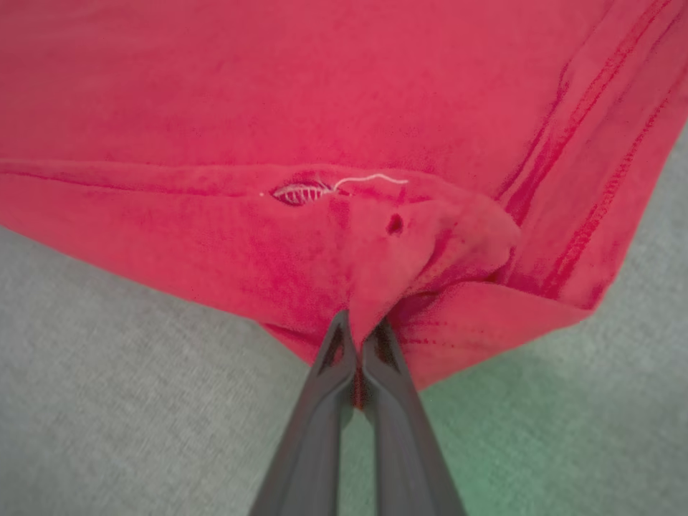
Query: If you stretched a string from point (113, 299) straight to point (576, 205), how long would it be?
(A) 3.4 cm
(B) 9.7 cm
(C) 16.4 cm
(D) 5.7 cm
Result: C
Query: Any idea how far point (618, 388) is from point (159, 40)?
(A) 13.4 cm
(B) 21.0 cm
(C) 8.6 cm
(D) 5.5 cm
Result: B
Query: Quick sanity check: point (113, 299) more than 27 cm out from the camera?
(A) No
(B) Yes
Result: A
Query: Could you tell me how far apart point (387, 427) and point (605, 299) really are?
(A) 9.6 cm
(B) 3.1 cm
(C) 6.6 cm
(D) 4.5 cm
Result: A
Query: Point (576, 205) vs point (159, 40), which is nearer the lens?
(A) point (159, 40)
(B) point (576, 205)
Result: B
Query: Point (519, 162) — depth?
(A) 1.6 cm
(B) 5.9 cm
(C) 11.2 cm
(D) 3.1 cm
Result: C
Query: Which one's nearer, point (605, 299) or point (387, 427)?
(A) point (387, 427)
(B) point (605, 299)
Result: A
